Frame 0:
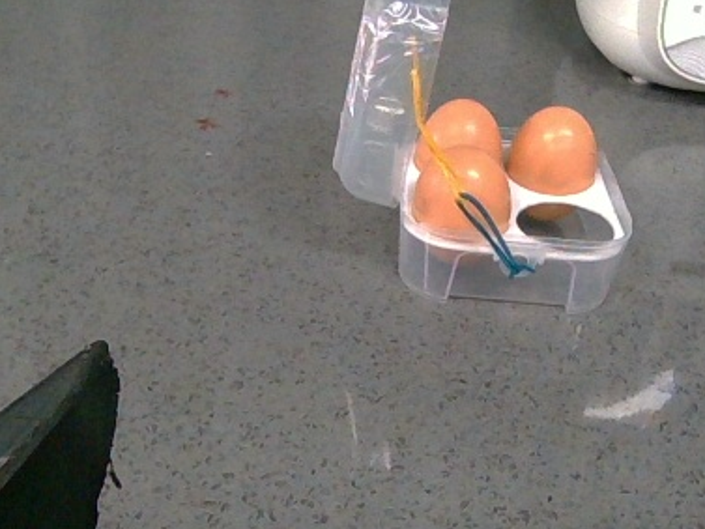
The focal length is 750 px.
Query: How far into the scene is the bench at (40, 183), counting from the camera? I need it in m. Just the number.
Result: 0.389
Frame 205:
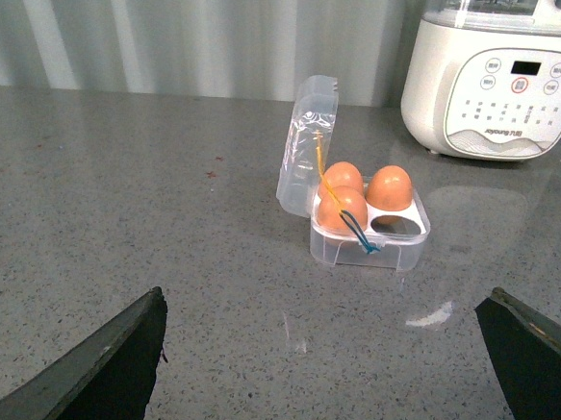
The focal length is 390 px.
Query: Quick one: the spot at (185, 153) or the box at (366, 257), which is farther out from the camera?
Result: spot at (185, 153)
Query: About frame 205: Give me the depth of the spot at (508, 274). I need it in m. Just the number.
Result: 0.321
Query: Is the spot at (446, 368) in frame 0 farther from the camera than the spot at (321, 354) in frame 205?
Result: yes
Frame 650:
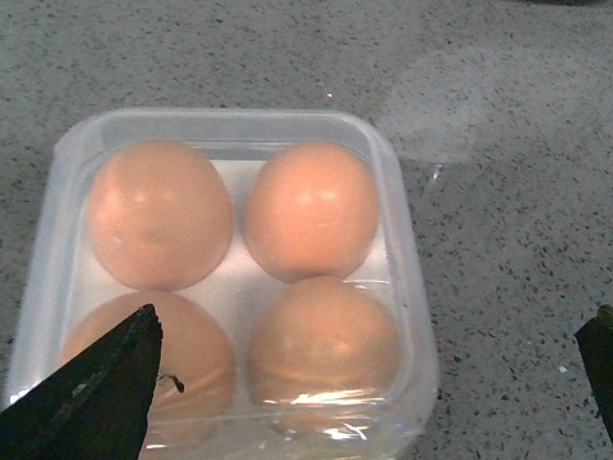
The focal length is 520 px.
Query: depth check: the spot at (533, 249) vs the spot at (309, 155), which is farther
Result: spot at (533, 249)
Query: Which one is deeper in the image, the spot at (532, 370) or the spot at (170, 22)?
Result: spot at (170, 22)
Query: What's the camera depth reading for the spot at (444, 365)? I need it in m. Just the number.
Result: 0.179
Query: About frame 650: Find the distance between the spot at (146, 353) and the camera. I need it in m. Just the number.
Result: 0.094
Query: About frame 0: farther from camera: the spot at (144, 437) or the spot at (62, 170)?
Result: spot at (62, 170)
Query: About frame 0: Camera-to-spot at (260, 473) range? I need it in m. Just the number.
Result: 0.247
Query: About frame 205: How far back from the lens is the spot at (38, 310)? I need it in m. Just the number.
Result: 0.266
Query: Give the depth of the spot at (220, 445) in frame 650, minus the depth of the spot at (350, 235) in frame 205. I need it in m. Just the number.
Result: -0.178
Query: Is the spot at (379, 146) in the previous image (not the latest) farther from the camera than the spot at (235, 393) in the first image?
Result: yes
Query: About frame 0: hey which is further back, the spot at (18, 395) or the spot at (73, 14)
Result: spot at (73, 14)
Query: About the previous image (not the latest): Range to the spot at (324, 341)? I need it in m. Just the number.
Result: 0.252
